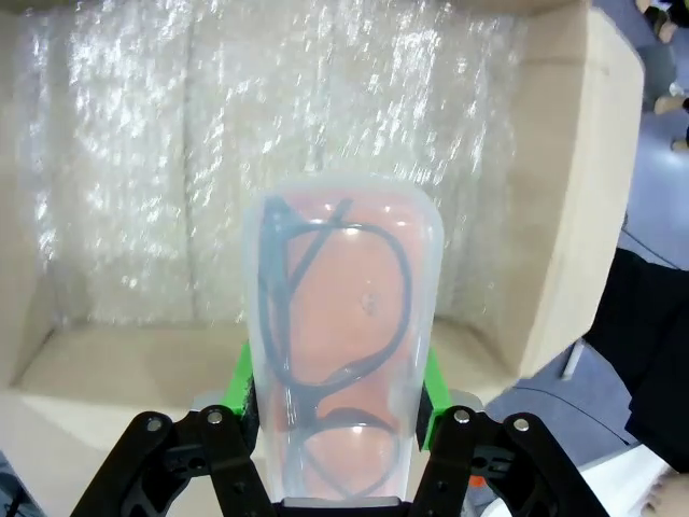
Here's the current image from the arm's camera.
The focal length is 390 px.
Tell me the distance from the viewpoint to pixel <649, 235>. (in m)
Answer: About 1.415 m
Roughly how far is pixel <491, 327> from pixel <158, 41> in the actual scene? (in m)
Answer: About 0.310 m
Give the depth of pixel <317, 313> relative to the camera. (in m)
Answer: About 0.107 m
